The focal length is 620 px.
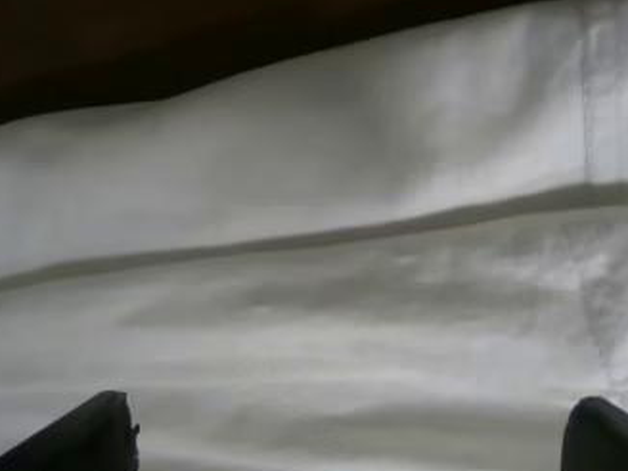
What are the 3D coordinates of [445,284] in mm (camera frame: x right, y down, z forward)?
(31, 11, 146)

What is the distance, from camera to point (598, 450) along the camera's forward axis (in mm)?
83

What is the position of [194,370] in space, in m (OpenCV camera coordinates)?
(-0.034, 0.039, 0.186)

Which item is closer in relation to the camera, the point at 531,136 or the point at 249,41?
the point at 531,136

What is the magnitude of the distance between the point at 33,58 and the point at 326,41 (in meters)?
0.08

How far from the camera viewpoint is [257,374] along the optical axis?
0.595ft

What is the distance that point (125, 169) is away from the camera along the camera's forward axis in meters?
0.16

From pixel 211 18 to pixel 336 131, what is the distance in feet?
0.14

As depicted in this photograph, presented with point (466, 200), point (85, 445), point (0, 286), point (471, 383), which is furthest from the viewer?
point (0, 286)

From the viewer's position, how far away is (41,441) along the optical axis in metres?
0.08

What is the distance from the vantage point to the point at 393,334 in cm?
15.3

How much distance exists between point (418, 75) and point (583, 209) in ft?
0.15

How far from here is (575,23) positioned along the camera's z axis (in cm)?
11.4

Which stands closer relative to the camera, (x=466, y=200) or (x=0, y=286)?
(x=466, y=200)

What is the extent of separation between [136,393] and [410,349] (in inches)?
3.69

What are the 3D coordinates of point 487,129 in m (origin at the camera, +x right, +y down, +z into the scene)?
(0.036, -0.022, 0.125)

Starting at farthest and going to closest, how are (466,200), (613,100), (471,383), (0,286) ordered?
1. (0,286)
2. (471,383)
3. (466,200)
4. (613,100)

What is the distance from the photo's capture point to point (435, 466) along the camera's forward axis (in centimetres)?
17.9

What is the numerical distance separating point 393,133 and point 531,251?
4.1 cm

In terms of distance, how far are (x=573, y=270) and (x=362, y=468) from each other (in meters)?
0.09

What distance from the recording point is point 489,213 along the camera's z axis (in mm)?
138

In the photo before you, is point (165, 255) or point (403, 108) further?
point (165, 255)

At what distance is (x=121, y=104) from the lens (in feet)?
0.55
